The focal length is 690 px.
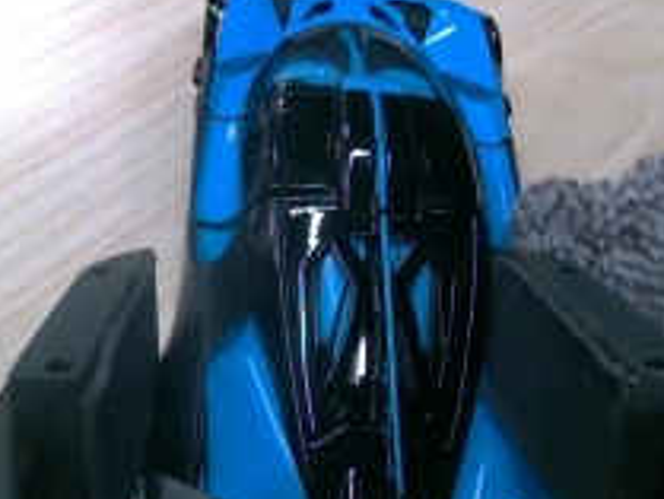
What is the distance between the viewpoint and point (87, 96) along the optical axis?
16.3 centimetres

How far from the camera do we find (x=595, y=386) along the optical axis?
0.071m

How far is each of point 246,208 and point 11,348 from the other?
55 millimetres

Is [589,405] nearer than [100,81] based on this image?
Yes

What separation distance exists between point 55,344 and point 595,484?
5.7 centimetres

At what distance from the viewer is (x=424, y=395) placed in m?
0.092

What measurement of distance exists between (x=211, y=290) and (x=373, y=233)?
0.096ft

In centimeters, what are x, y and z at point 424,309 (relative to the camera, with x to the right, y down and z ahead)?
(1.3, 0.9, 10.0)

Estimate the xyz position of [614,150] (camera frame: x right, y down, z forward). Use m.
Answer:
(0.070, -0.025, 0.181)

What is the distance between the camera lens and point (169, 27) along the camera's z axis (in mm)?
181

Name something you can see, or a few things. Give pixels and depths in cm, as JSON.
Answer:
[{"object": "toy car", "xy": [351, 278], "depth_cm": 10.9}]

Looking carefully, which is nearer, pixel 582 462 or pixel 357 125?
pixel 582 462

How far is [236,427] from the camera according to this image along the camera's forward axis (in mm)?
85

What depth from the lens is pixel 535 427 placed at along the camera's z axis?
8.4cm

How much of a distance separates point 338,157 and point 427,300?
3.1 cm

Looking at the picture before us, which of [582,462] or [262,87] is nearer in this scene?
[582,462]

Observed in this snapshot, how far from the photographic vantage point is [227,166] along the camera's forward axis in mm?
123

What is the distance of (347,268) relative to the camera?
0.360ft
